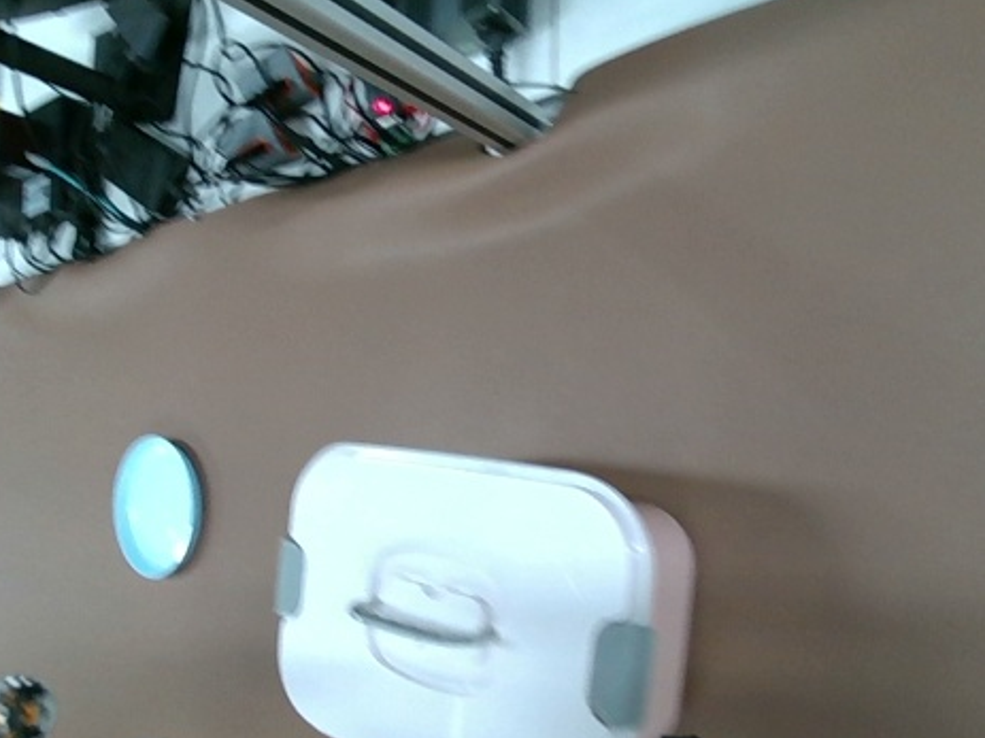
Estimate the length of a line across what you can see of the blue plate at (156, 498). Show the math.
Real span ≈ 19.0 cm
Edge pixels: (157, 434), (157, 579)
Apparent span = 579 - 434 = 145 px
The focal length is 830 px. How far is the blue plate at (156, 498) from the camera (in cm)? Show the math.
Distance from the camera = focal length · real span / apparent span = 830 · 19.0 / 145 = 108.8 cm
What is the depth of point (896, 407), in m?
0.557
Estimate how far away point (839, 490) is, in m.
0.579
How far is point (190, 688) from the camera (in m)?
1.048
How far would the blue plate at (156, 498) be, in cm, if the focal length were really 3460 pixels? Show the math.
Distance from the camera = focal length · real span / apparent span = 3460 · 19.0 / 145 = 453.4 cm
